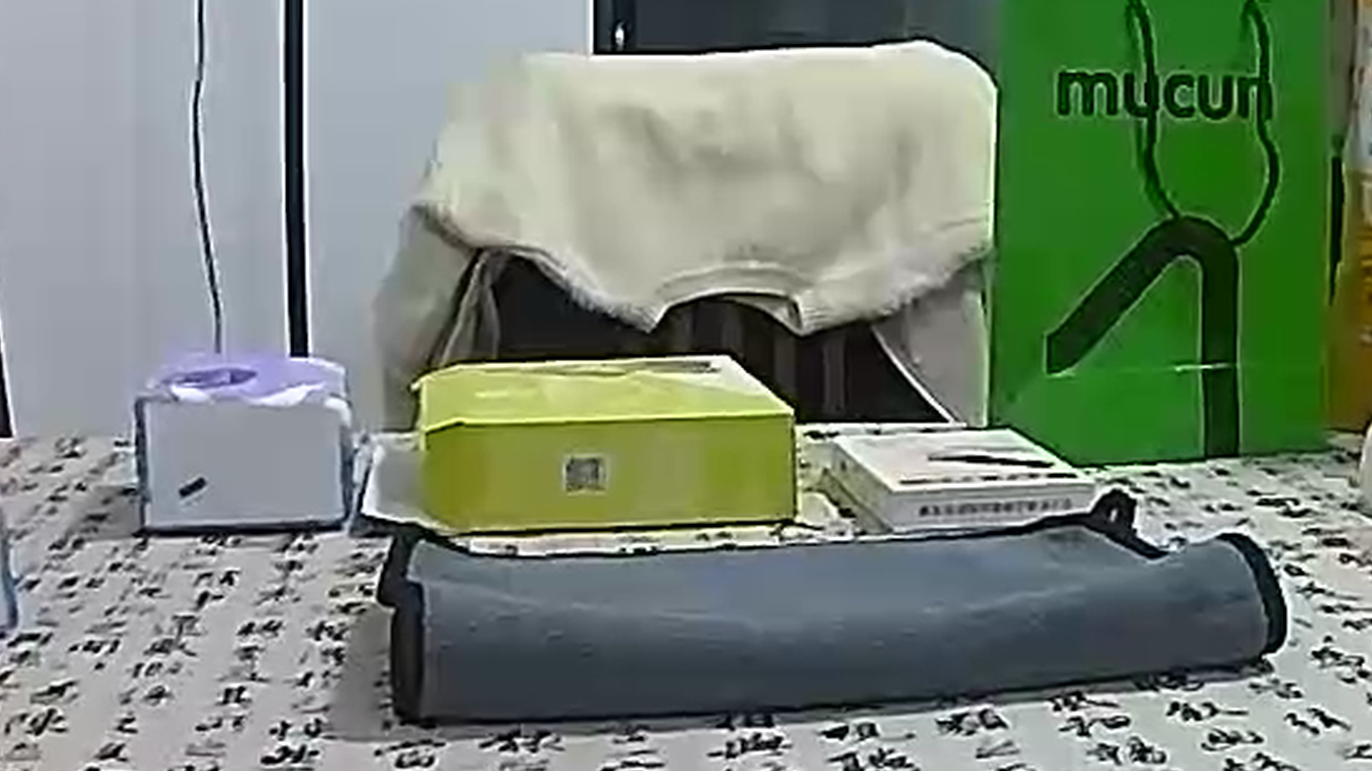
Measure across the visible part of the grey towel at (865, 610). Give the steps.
Physical span ≈ 28.7 cm
Edge pixels: (391, 636), (1278, 588)
Span in pixels = √((1278 − 391)² + (636 − 588)²) = 888 px
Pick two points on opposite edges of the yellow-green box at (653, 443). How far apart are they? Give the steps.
Physical span ≈ 16.7 cm
Edge pixels: (418, 451), (791, 439)
Span in pixels = √((791 − 418)² + (451 − 439)²) = 373 px
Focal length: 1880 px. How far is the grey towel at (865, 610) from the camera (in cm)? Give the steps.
Distance from the camera = focal length × physical span / span in pixels = 1880 × 28.7 / 888 = 60.8 cm
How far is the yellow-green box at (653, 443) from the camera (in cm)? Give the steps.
Distance from the camera = focal length × physical span / span in pixels = 1880 × 16.7 / 373 = 84.2 cm
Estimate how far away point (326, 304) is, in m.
2.193
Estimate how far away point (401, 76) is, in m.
2.237
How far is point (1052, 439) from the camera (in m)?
0.984
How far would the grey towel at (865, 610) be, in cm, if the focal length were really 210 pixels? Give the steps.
Distance from the camera = focal length × physical span / span in pixels = 210 × 28.7 / 888 = 6.8 cm
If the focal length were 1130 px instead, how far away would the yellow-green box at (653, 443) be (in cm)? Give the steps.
Distance from the camera = focal length × physical span / span in pixels = 1130 × 16.7 / 373 = 50.6 cm
